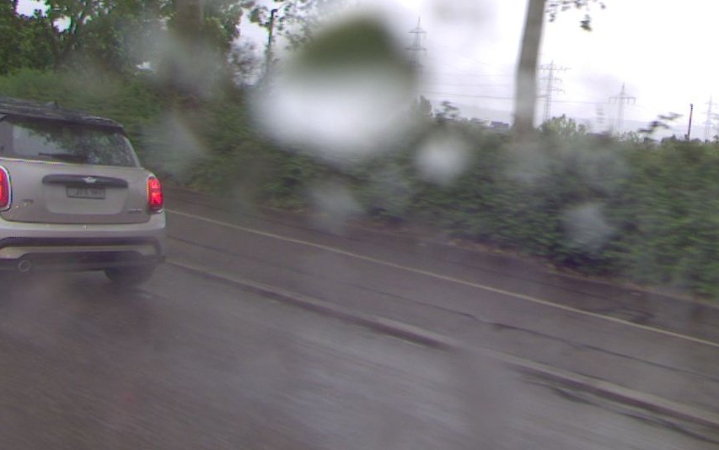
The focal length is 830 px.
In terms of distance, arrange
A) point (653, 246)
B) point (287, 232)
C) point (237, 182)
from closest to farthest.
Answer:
point (653, 246) → point (287, 232) → point (237, 182)

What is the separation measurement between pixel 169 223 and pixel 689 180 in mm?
6280

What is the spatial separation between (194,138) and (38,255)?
9.73 m

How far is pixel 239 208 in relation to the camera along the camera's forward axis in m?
14.0

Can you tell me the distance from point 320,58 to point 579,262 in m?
11.1

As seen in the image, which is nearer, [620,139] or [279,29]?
[620,139]

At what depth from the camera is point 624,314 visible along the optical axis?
8.25 metres

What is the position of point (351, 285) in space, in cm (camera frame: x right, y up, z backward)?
(-5, -59, -871)

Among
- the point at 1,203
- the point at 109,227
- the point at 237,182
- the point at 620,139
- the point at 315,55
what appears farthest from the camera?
the point at 315,55

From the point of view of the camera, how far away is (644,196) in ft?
32.3

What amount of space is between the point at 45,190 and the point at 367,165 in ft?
22.8

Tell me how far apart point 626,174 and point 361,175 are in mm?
4220

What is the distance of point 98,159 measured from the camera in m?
6.75

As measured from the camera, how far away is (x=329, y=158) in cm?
1328

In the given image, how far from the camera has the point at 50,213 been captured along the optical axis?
630 cm

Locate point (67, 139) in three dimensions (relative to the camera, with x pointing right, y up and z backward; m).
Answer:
(-2.03, 0.60, -6.51)

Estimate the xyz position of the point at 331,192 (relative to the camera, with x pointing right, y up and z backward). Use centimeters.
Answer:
(-39, 50, -1331)

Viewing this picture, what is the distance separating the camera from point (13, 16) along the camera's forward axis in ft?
124

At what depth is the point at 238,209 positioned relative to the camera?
45.2 feet

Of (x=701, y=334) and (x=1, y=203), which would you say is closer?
(x=1, y=203)

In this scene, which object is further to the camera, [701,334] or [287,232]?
[287,232]

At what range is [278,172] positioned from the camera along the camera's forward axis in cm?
1411

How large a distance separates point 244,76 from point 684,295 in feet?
34.0
